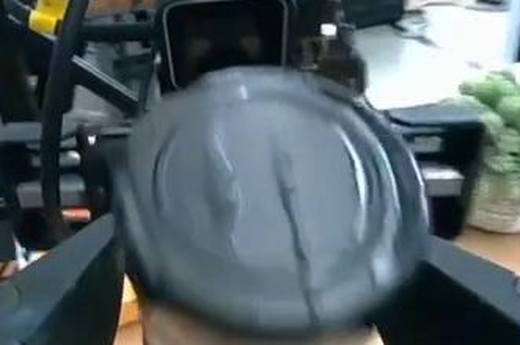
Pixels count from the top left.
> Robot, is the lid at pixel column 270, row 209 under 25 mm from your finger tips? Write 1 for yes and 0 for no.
0
